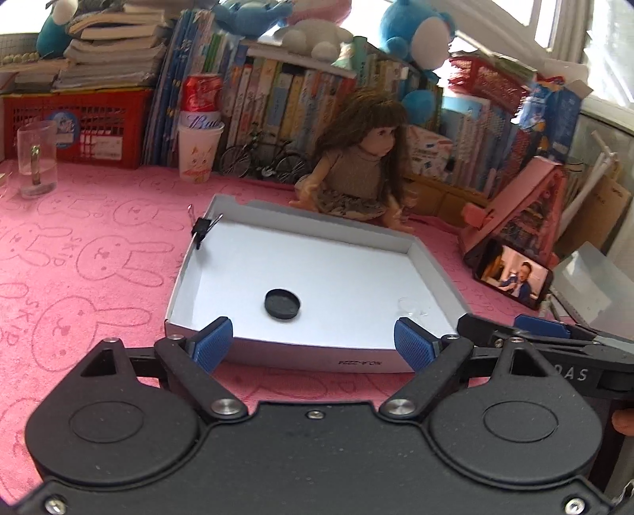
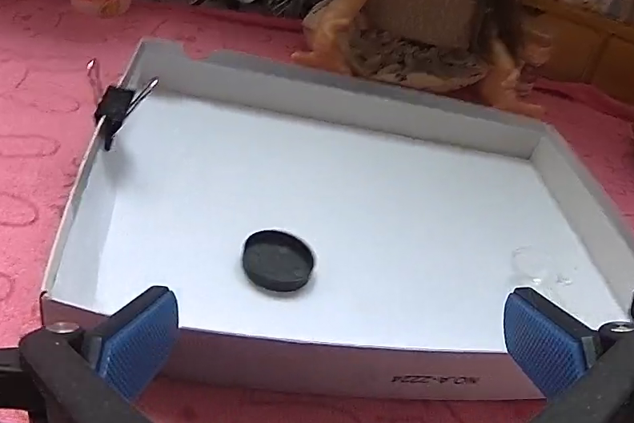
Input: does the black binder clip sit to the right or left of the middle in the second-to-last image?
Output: left
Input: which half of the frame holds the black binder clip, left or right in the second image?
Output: left
